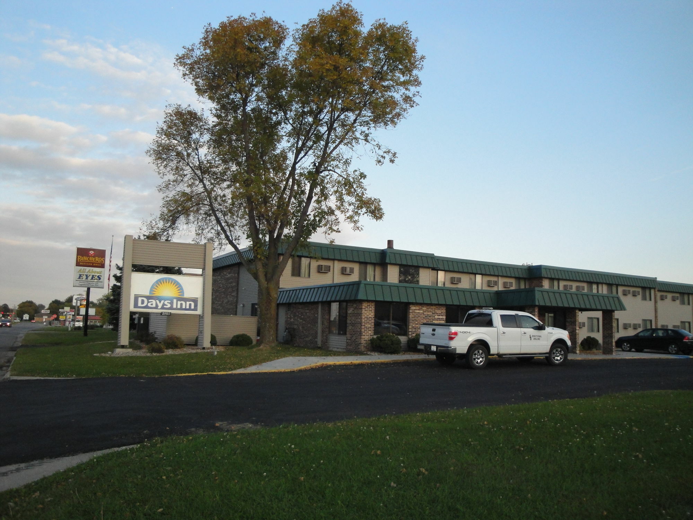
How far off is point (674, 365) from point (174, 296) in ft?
64.9

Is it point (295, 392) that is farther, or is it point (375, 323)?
point (375, 323)

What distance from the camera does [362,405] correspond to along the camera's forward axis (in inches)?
435

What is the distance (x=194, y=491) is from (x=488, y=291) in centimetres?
2453

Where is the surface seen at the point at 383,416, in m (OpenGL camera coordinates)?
(0.61, -2.60, -9.39)

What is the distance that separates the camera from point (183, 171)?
28.3m

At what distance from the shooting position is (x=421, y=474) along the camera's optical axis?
222 inches

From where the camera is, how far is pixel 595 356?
2514cm

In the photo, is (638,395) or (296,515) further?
(638,395)

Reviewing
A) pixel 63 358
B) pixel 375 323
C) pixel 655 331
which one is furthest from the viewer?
pixel 655 331

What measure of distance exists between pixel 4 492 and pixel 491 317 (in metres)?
15.9

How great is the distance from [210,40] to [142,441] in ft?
71.2

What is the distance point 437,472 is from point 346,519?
4.36 feet

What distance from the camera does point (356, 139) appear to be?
2636cm

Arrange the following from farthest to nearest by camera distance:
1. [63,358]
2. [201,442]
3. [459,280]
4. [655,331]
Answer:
[459,280]
[655,331]
[63,358]
[201,442]

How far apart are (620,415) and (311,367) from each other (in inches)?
443

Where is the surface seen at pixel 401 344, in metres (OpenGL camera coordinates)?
(2.44, -3.74, -25.08)

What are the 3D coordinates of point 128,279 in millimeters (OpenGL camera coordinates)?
(-9138, -833, -23656)

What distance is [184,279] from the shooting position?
24672 millimetres

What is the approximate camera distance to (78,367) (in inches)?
670

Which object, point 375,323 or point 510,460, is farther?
point 375,323

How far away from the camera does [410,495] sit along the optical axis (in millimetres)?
5105

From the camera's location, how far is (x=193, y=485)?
5516mm
